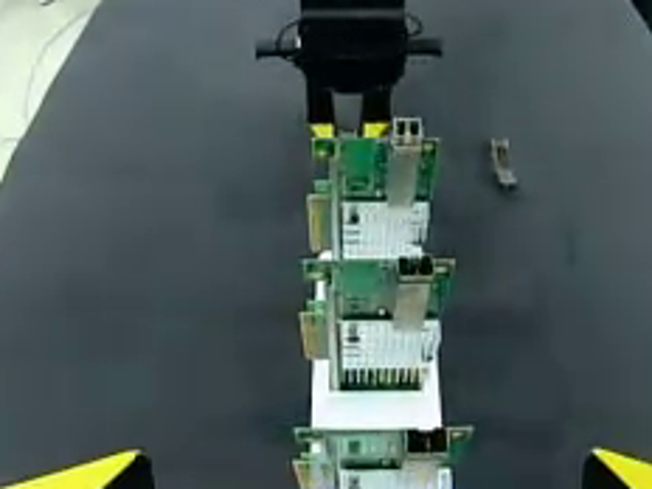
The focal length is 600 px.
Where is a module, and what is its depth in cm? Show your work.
Location: (369, 321)
Endpoints: (302, 323), (439, 323)
Span in the image = 439 − 302 = 137 px
Real span ≈ 6.8 cm
Depth = focal length × real span ÷ span in the image = 600 × 6.8 ÷ 137 = 29.8 cm
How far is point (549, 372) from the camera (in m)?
0.38
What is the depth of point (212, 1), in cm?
63.5
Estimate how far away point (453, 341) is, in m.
0.39
